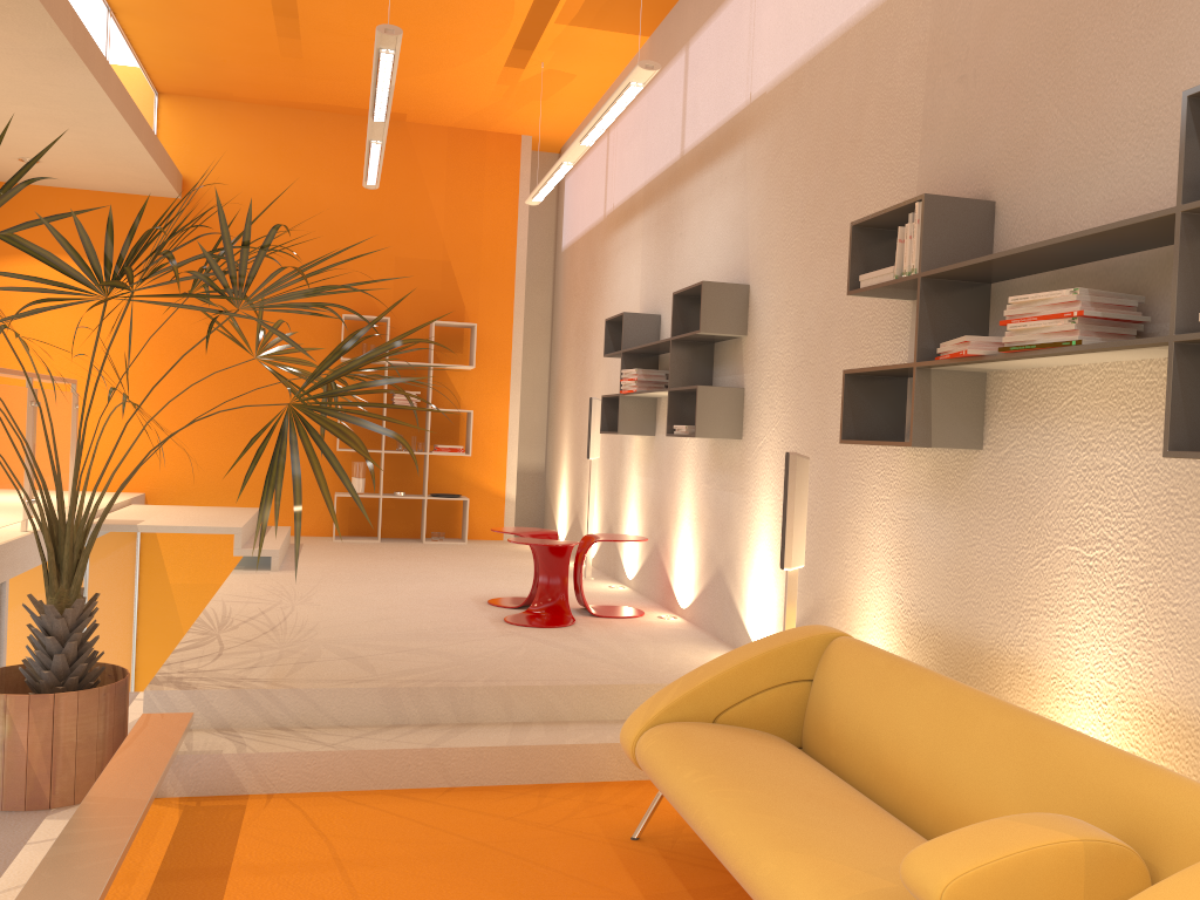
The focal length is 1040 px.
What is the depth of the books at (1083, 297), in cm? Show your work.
Endpoints: (1009, 296), (1139, 301)
Actual size ≈ 33.6 cm
Size in pixels = √((1139 - 1009)² + (301 - 296)²) = 130 px
Depth = focal length · actual size / size in pixels = 1040 · 33.6 / 130 = 268.8 cm
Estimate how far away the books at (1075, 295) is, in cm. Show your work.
Endpoints: (1011, 295), (1143, 298)
Actual size ≈ 34.4 cm
Size in pixels = √((1143 - 1011)² + (298 - 295)²) = 132 px
Depth = focal length · actual size / size in pixels = 1040 · 34.4 / 132 = 271.0 cm
